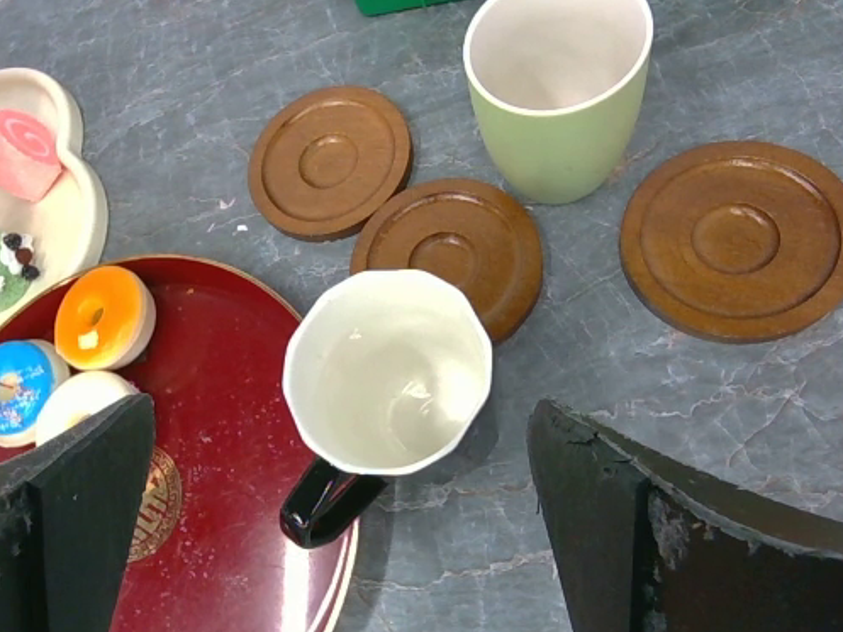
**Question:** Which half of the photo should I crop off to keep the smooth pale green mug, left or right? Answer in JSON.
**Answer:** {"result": "left"}

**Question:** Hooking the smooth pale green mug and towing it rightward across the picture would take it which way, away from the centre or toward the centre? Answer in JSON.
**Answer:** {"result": "away from the centre"}

